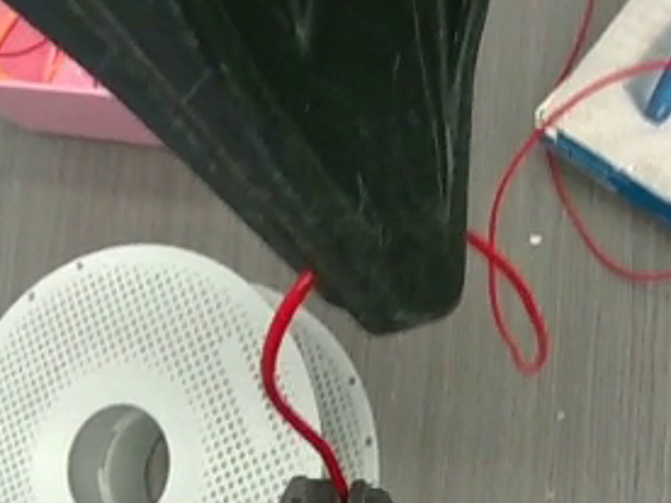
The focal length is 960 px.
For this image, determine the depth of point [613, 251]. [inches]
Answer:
around 16.4 in
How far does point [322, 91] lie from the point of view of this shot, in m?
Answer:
around 0.092 m
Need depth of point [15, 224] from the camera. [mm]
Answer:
around 560 mm
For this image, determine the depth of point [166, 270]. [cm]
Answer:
around 42.6 cm
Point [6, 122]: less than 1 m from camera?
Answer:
yes
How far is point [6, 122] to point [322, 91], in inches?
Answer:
around 20.9 in
